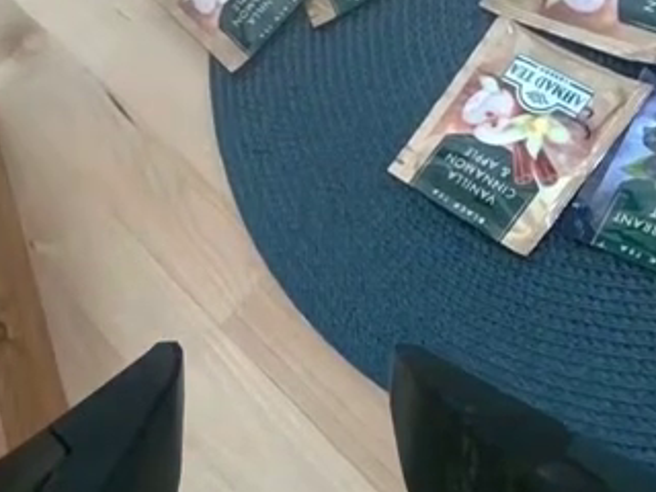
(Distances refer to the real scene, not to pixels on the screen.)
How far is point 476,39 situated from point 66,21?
0.220 m

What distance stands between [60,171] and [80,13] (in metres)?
0.089

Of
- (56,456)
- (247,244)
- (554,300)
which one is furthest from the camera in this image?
(247,244)

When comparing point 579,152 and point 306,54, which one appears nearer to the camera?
point 579,152

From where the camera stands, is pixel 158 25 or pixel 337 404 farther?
pixel 158 25

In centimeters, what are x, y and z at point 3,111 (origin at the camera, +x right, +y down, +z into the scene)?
(-18.6, -7.7, 36.2)

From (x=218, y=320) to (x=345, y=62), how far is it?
0.130 metres

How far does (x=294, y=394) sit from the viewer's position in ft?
0.949

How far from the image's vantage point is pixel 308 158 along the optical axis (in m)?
0.304

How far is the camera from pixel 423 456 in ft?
0.314

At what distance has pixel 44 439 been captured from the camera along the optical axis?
67 mm

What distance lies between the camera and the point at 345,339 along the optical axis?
28.7 centimetres

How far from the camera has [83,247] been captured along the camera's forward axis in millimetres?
332

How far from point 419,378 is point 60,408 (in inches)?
10.62

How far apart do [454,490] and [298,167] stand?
0.230 m

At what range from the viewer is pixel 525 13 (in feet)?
0.940

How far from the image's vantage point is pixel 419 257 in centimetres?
28.3

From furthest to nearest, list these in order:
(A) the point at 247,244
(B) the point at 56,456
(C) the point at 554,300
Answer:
1. (A) the point at 247,244
2. (C) the point at 554,300
3. (B) the point at 56,456

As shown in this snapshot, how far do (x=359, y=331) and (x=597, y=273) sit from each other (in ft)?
0.304

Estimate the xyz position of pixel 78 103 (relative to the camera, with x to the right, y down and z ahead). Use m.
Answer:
(-0.134, -0.077, 0.347)

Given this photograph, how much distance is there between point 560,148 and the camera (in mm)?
274

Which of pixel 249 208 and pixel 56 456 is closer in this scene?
pixel 56 456

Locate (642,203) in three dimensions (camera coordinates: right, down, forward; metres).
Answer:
(0.114, -0.015, 0.263)
